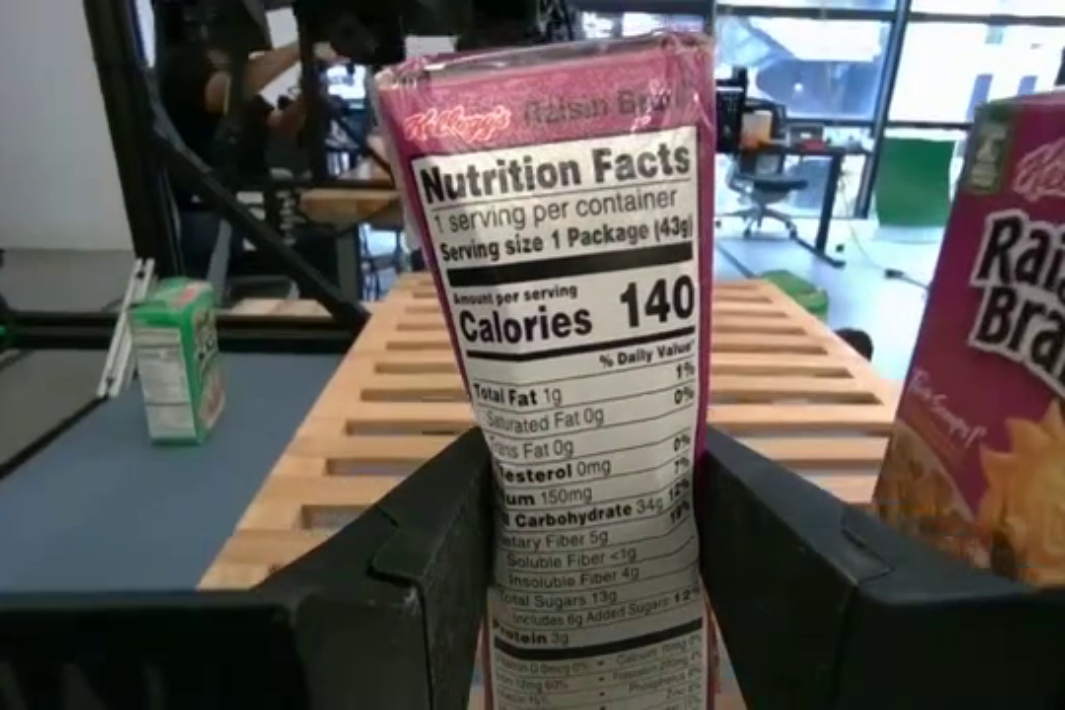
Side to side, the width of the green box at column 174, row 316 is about 6.7 centimeters.
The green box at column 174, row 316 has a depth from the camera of 49.6 centimeters.
